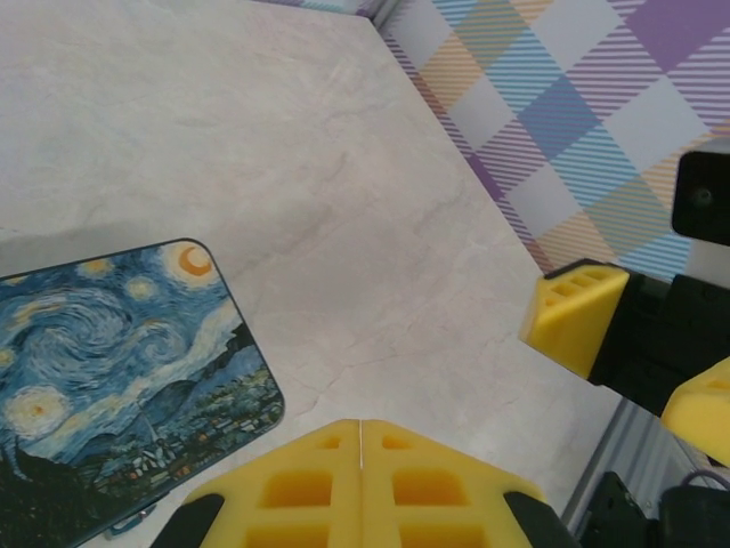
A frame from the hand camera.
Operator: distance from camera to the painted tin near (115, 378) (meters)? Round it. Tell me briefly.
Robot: From the lens, the painted tin near (115, 378) is about 0.22m away.
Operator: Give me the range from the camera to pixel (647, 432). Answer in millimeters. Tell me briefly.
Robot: In this image, the depth of pixel (647, 432) is roughly 617mm.
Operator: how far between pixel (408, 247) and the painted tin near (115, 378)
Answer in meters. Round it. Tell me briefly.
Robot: Going straight from pixel (408, 247) to the painted tin near (115, 378) covers 0.36m.
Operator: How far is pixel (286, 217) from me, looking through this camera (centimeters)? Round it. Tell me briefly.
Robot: Along the camera's viewing axis, pixel (286, 217) is 44cm out.
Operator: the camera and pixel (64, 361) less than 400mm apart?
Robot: Yes.
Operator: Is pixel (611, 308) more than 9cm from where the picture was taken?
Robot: Yes.
